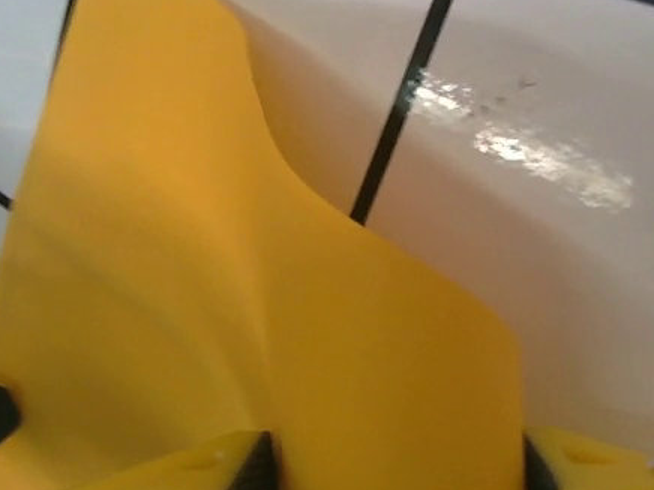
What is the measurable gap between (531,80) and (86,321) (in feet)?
0.42

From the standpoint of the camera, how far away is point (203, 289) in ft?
0.45

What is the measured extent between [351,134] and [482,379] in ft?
0.18

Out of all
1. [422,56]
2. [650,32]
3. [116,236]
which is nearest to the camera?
[650,32]

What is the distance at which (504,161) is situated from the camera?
0.10 metres

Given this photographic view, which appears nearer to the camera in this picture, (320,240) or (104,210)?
(320,240)

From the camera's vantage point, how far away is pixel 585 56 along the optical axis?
0.09 meters

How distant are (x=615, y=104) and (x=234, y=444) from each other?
0.251 ft

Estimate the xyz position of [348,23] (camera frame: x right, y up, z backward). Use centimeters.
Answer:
(0.4, 4.3, -11.3)

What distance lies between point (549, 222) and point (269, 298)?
0.179ft

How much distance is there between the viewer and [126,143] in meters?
0.15

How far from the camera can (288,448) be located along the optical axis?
0.10 m

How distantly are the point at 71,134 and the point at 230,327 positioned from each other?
7.1cm

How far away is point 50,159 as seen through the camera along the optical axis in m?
0.17

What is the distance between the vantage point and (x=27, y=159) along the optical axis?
17.2 centimetres

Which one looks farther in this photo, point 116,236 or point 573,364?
point 116,236

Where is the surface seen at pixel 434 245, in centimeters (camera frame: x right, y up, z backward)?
(2.0, 0.0, -10.7)

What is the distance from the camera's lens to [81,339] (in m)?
0.16

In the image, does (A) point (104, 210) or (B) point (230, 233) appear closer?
(B) point (230, 233)

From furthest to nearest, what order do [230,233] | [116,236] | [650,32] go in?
1. [116,236]
2. [230,233]
3. [650,32]

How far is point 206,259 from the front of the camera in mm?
134

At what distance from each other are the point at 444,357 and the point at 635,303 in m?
0.03

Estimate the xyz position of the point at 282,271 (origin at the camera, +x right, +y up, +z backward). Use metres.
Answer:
(-0.008, -0.005, -0.114)
